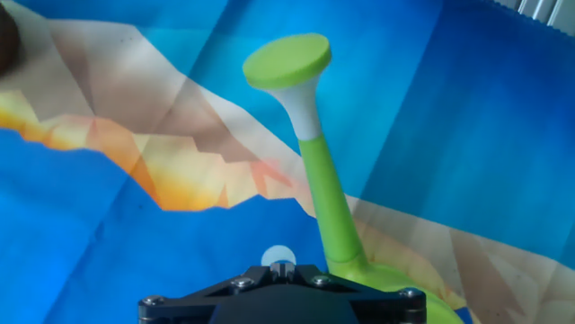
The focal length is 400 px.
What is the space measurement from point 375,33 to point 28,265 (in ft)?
1.43

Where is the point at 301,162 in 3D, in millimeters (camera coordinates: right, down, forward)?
(12, 5, 440)

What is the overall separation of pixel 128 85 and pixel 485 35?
404 millimetres

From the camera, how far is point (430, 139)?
0.46 meters

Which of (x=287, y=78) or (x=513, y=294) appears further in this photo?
(x=513, y=294)

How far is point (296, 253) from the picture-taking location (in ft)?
1.41

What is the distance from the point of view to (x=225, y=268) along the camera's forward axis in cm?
42.2

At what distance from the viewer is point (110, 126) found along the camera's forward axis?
1.384 ft

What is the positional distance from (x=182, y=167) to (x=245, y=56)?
0.453ft

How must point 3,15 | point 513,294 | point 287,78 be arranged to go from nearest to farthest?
1. point 287,78
2. point 3,15
3. point 513,294

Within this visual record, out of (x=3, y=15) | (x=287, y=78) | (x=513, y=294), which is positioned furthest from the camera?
(x=513, y=294)

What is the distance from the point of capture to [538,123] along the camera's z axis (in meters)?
0.47

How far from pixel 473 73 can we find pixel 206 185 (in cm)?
32.6

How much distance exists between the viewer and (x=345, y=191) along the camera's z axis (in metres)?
0.44

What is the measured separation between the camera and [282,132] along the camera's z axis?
0.44 metres

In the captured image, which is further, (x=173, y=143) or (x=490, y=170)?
(x=490, y=170)

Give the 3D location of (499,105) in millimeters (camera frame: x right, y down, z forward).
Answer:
(240, -60, 466)

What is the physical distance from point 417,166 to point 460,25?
172mm

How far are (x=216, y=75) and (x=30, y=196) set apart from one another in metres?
0.22

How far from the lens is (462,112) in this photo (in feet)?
1.51

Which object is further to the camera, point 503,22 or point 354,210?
point 503,22

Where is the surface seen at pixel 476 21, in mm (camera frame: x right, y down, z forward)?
(216, -158, 472)

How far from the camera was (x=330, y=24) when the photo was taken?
1.495 feet
